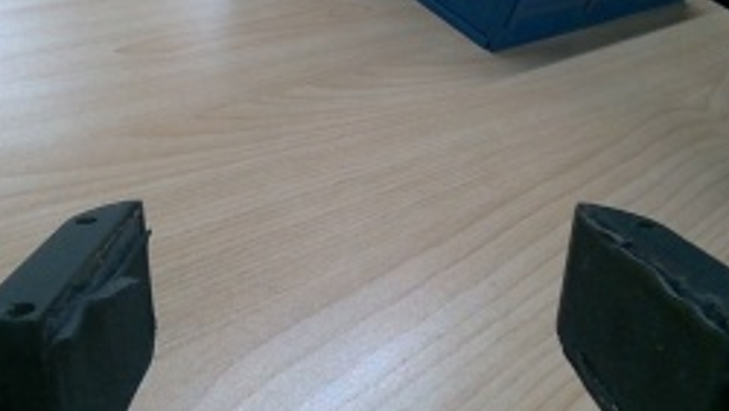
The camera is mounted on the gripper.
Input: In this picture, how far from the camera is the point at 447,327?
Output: around 217 millimeters
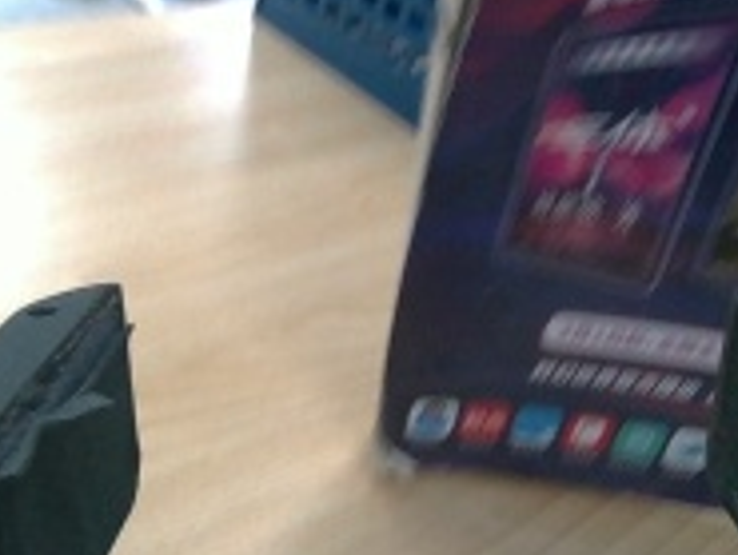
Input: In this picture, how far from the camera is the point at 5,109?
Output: around 385 millimeters
